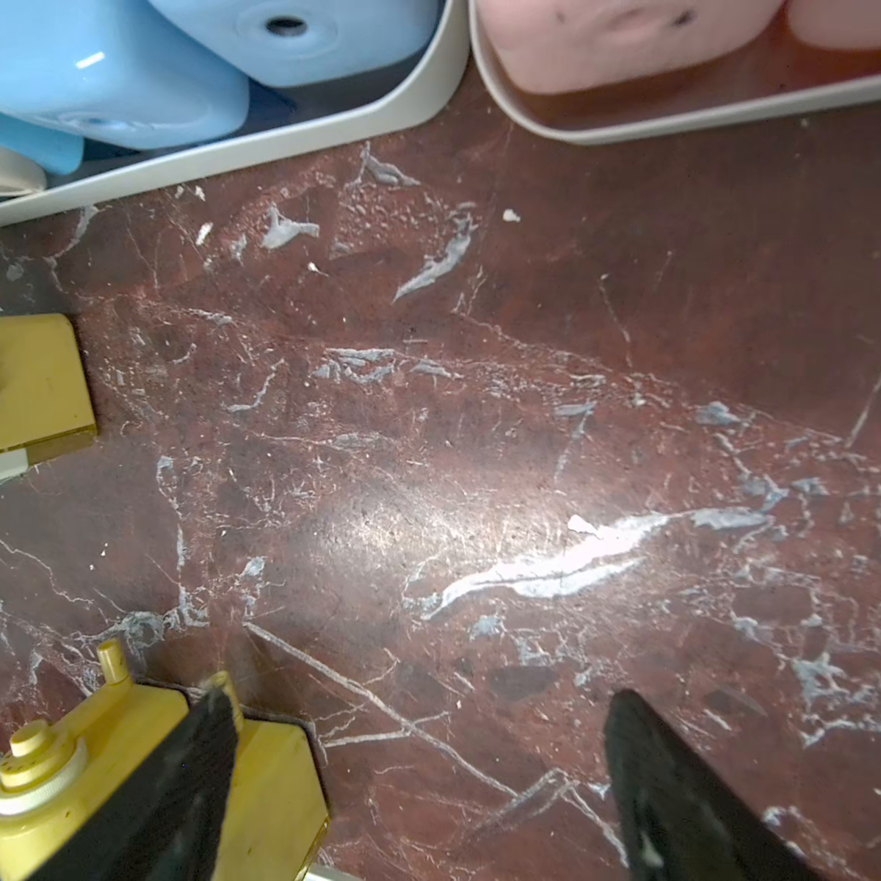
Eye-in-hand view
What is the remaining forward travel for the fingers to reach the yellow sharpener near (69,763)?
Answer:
around 7.4 centimeters
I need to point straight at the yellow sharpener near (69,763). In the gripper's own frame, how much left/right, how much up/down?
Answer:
15.8 centimeters left and 13.6 centimeters down
